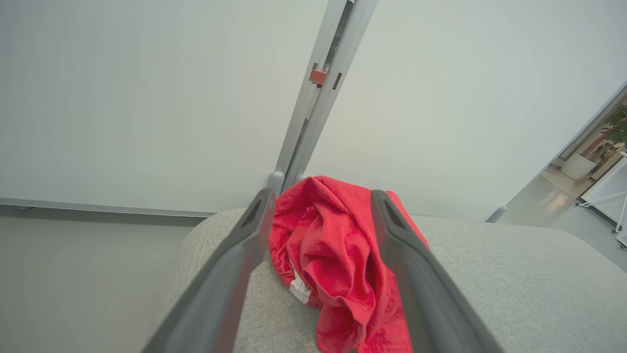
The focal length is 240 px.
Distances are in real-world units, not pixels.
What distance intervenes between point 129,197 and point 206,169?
0.190 m

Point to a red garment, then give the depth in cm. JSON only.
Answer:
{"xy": [337, 264], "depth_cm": 17.4}

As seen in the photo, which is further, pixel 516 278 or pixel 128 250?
pixel 128 250

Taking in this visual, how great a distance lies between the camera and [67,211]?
579 mm

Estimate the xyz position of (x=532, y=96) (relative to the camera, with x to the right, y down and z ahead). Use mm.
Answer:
(647, -233, 681)

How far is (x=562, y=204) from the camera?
7.913 ft

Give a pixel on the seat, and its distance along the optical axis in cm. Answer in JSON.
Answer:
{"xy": [514, 274], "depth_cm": 37.0}

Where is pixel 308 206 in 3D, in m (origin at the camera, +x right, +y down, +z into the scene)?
(-0.004, 0.034, 0.261)

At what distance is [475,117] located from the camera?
2.216 ft

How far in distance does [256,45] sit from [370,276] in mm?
433

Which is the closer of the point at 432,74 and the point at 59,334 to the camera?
the point at 59,334

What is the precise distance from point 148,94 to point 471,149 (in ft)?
2.863

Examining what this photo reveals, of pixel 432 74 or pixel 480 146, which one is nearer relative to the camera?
pixel 432 74

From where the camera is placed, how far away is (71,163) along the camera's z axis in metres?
0.468

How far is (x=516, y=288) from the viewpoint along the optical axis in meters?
0.341

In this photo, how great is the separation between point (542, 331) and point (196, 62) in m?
0.654

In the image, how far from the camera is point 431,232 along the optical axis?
0.400 m

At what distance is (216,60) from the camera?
432 mm

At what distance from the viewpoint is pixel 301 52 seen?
46.4 centimetres
